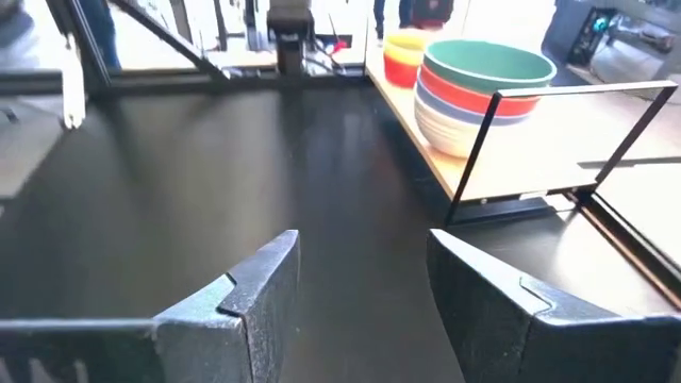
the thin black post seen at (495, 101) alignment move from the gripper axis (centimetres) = right 13.7, up 2.2
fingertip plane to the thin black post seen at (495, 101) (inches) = 9.4
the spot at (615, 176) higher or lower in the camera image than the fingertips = higher
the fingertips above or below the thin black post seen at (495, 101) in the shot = below
